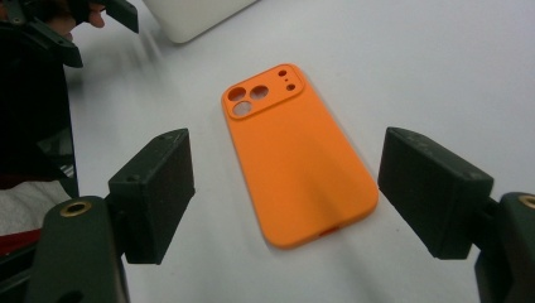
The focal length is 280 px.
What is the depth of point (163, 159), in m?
0.08
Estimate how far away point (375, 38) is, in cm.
24.9
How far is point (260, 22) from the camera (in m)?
0.32
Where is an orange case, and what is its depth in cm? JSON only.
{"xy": [311, 183], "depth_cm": 17.4}
